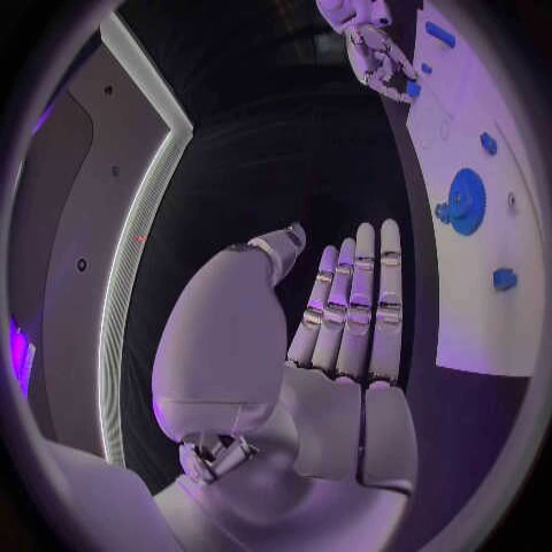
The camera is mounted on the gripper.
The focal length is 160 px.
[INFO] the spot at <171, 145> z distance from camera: 1056 millimeters
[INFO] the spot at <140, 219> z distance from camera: 938 millimeters
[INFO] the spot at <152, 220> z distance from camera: 1020 millimeters
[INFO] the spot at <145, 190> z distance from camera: 936 millimeters
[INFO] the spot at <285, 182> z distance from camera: 593 millimeters
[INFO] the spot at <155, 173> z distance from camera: 980 millimeters
